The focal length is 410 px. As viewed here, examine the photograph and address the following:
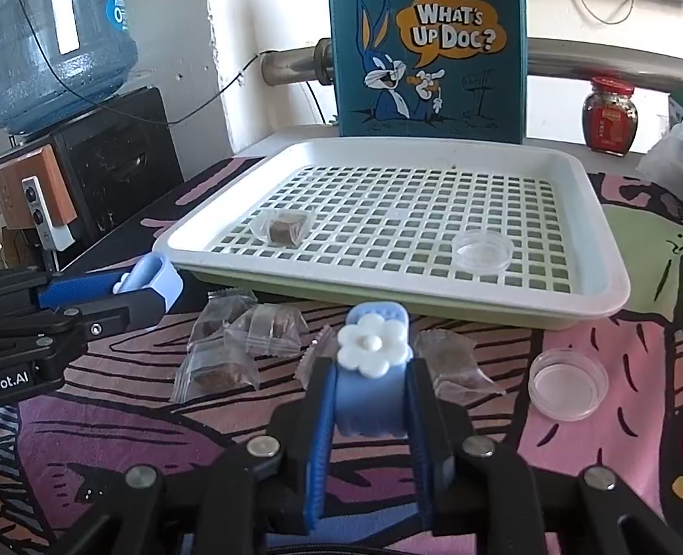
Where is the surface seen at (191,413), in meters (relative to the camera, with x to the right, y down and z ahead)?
(-0.080, 0.072, 0.196)

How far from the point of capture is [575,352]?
192mm

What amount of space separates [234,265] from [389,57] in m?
0.388

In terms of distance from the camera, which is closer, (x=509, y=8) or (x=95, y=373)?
(x=95, y=373)

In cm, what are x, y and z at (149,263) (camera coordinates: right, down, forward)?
(-10.2, -0.7, 19.7)

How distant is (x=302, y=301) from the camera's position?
0.265 meters

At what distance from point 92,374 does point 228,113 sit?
1.547ft

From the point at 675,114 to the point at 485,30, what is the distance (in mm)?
276

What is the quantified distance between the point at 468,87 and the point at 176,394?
0.465 meters

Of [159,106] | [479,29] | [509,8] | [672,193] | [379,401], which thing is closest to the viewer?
[379,401]

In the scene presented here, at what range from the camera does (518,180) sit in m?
0.359

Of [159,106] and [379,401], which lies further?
[159,106]

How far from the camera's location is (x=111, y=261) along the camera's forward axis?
0.346 metres

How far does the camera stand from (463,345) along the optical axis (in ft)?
0.621

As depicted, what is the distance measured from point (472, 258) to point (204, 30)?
522mm

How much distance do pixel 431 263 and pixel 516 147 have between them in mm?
199

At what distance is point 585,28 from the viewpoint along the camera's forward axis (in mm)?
1091

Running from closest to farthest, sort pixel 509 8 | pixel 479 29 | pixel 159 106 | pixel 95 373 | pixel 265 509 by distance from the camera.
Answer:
pixel 265 509 → pixel 95 373 → pixel 509 8 → pixel 479 29 → pixel 159 106

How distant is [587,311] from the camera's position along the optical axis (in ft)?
0.556

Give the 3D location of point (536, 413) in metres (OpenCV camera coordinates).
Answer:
(0.091, 0.065, 0.168)

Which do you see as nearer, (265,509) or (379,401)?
(265,509)

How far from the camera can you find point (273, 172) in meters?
0.408

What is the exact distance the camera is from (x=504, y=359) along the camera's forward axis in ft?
0.653
